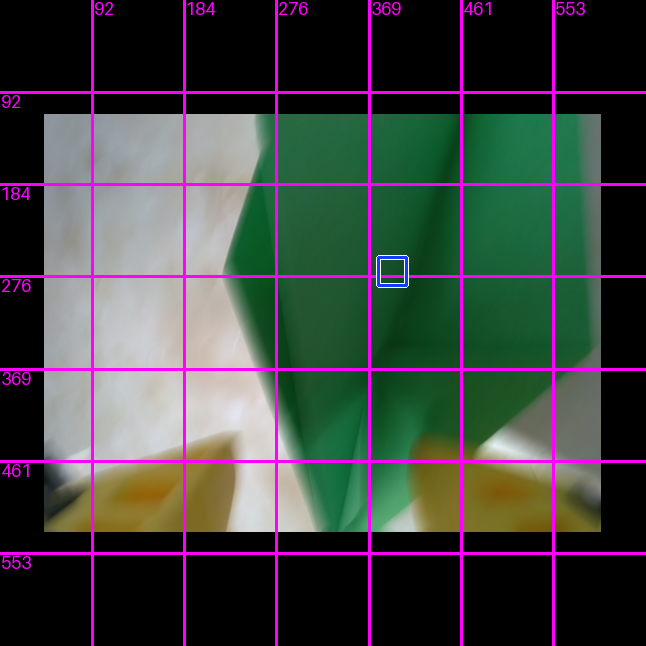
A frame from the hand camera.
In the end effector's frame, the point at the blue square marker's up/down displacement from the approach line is 5 cm up.
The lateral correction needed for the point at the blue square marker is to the right.
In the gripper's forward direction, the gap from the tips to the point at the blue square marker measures 2 cm.
